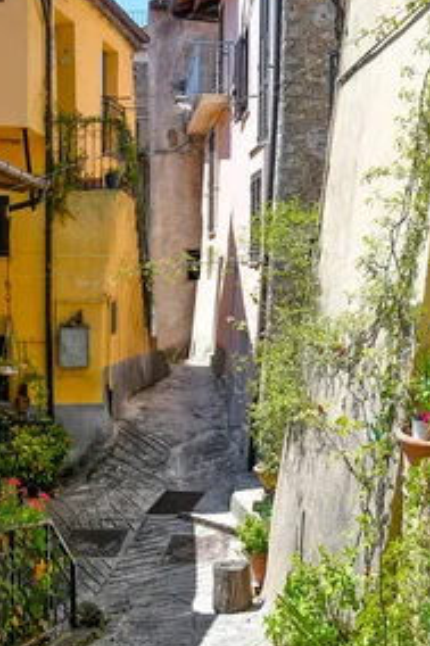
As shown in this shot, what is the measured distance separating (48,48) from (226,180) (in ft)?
14.2

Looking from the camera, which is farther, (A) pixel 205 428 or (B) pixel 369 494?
(A) pixel 205 428

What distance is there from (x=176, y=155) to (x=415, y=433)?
2302 cm

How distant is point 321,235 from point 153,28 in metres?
21.1

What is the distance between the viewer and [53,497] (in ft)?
53.5

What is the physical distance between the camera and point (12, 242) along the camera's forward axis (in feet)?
59.8

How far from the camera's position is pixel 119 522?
15315mm

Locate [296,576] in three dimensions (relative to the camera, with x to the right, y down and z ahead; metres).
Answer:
(0.56, 1.72, 7.26)

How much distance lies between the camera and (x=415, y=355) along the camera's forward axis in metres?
5.95

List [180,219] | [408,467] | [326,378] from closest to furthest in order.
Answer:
[408,467]
[326,378]
[180,219]

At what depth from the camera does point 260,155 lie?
1549 centimetres

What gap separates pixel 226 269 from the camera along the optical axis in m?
20.9

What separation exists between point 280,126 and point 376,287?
7158 mm

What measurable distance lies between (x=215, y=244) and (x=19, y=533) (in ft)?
46.6

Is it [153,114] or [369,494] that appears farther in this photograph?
[153,114]

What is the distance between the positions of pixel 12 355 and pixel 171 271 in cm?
991

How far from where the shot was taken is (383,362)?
6.54 meters

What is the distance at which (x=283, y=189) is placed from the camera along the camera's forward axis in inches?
530

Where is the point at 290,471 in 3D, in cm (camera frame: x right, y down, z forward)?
(67, 134, 959)

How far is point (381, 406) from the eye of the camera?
6.52 m

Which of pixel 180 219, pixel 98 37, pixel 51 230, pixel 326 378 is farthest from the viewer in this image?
pixel 180 219

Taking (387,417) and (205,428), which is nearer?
(387,417)

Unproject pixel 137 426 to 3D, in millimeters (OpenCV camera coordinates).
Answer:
(-1423, 1900, 19555)
